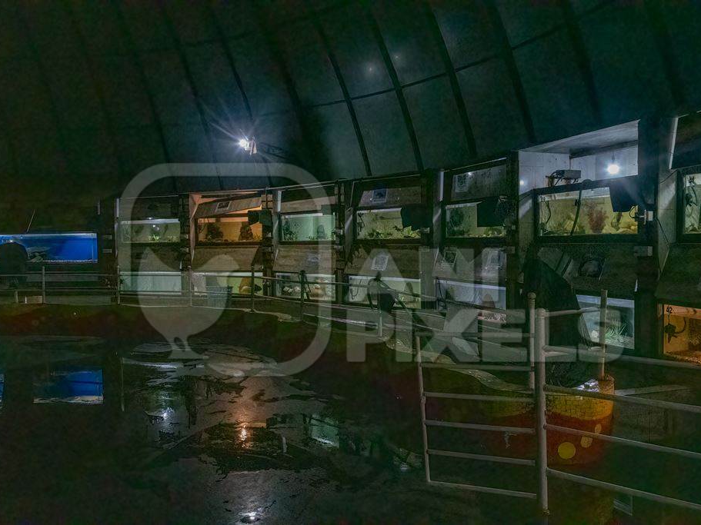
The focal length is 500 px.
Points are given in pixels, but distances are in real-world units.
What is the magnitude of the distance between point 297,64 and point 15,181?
566 inches

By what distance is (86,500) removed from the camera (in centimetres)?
504

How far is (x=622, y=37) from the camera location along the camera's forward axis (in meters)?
9.44

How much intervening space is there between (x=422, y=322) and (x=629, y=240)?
14.8 feet

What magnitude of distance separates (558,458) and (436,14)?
1136 cm

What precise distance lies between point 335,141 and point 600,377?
1329 cm

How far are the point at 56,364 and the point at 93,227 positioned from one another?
1248 cm

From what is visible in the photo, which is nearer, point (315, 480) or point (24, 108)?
point (315, 480)

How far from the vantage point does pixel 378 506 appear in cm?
479

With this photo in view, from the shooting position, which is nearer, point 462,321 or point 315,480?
point 315,480

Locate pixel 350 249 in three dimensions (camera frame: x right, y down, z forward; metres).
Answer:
(0.01, -0.45, 17.12)

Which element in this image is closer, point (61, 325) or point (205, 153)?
point (61, 325)

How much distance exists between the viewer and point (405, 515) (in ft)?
15.1

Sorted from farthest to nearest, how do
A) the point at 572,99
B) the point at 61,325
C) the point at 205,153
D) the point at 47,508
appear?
the point at 205,153 → the point at 61,325 → the point at 572,99 → the point at 47,508

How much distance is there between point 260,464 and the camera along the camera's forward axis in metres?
5.89

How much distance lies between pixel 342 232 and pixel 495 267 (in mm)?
5995

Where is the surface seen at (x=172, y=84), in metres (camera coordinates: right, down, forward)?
(-6.92, -6.96, 19.80)

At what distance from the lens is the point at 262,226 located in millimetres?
19710

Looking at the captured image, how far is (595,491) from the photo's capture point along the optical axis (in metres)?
4.84

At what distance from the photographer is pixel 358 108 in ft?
53.5

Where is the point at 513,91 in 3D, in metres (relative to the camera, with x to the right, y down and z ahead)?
(3.95, -4.13, 12.05)

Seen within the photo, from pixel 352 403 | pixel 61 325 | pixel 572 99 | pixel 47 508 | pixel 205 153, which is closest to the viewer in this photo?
pixel 47 508

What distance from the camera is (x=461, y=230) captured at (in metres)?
14.1
